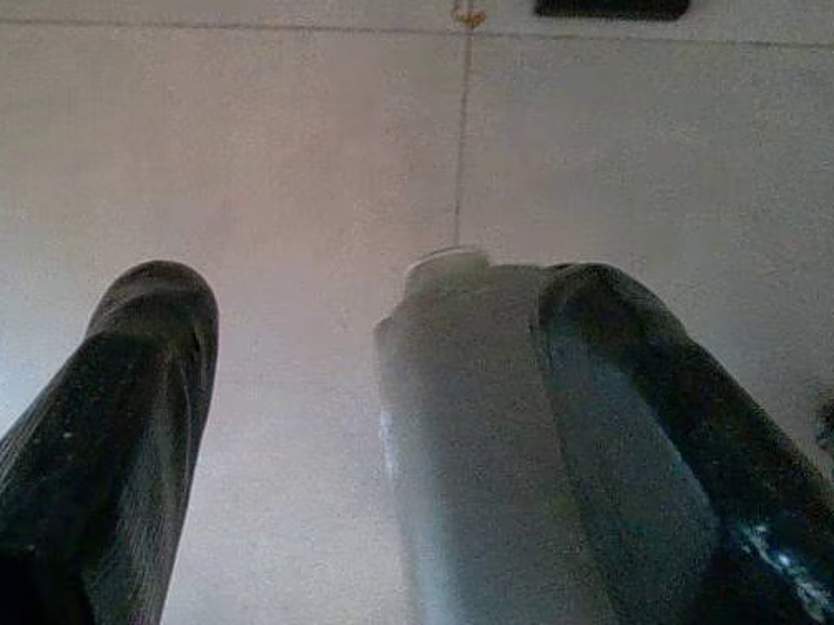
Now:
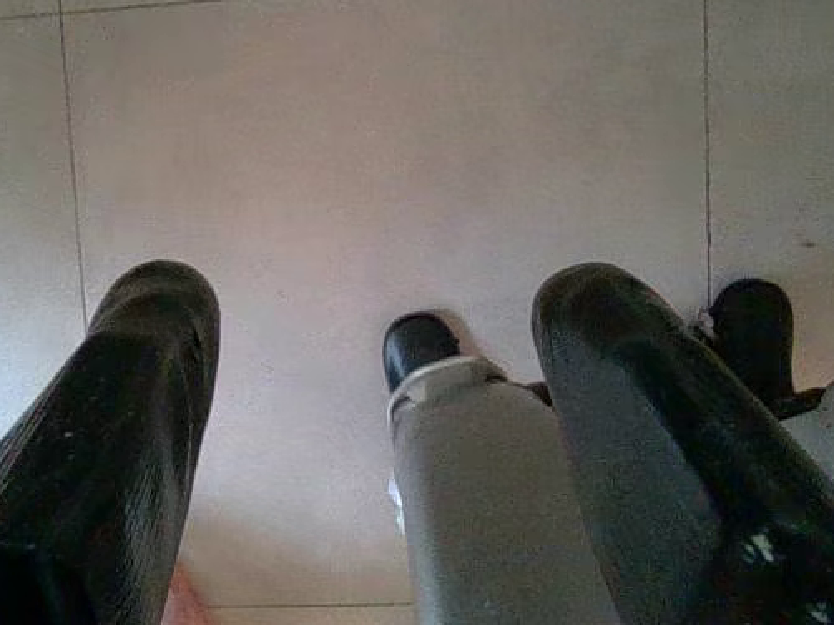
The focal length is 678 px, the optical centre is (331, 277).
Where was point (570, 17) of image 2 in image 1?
[321, 76]
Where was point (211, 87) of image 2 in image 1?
out of view
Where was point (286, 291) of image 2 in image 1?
out of view
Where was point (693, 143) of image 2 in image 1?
[440, 226]
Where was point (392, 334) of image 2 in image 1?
hidden
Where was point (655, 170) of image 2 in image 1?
[396, 250]
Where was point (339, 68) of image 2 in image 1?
[78, 103]
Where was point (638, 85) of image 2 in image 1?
[386, 156]
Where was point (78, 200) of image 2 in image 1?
out of view
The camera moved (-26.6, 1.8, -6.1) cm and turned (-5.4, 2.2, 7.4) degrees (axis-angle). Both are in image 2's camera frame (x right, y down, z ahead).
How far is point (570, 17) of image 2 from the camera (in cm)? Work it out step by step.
In image 1: (321, 76)
Lens distortion: small
With the camera's turn undone = (321, 76) rotated by (5.4, -2.2, -7.4) degrees = (263, 9)
Disparity in x = 263 − 570 = -307 px
Pixels from centre = 263 − 331 = -68 px
Depth = (focal length × move right − pixels from centre × move ahead) / disparity = (678 × (-26.6) − (-68) × (-6.1)) / (-307) = (-18034.8 − 414.8) / (-307) = -18449.6 / (-307) = 60.1 cm
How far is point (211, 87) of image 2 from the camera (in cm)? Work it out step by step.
In image 1: out of view, so can't triangulate
Depth ≈ 62.3 cm
